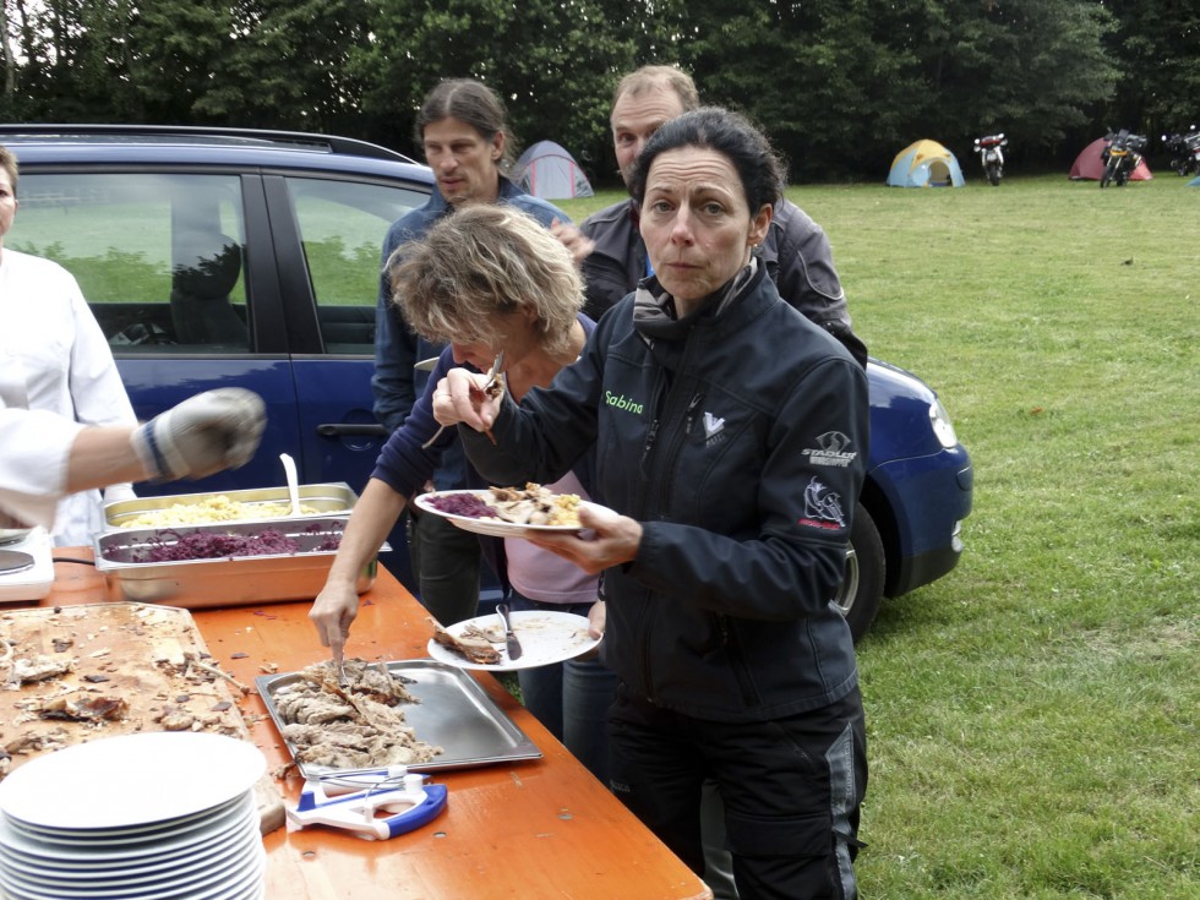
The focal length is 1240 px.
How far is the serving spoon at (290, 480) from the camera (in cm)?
329.7
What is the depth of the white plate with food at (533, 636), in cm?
251.6
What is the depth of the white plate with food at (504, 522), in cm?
226.8
